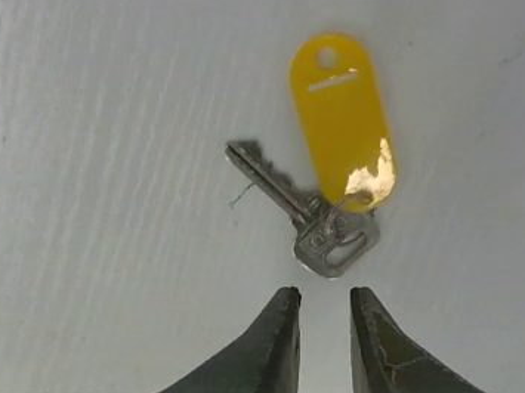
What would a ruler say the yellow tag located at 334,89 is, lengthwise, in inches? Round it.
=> 2 in
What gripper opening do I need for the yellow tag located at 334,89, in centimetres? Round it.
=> 2 cm
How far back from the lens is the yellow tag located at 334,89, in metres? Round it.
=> 0.15 m
